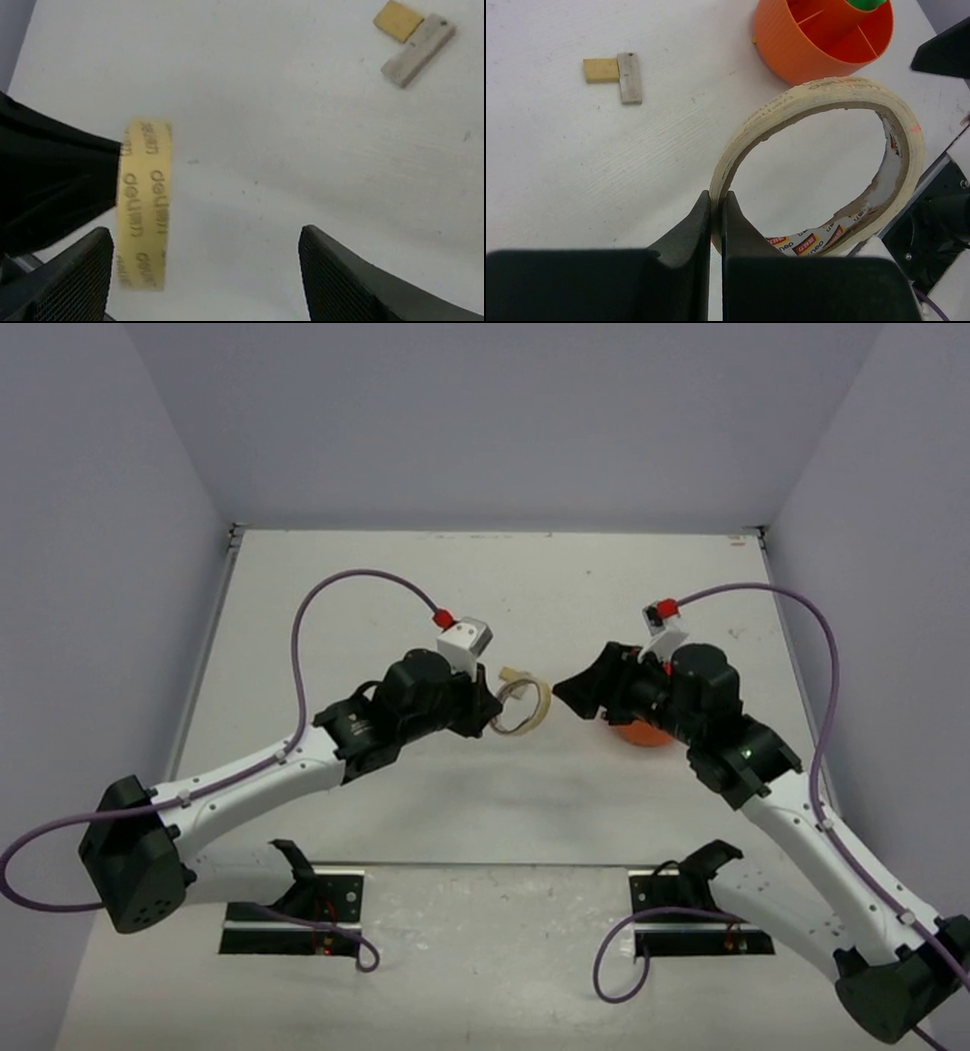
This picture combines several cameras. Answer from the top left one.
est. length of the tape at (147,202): 65 mm
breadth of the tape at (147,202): 19 mm
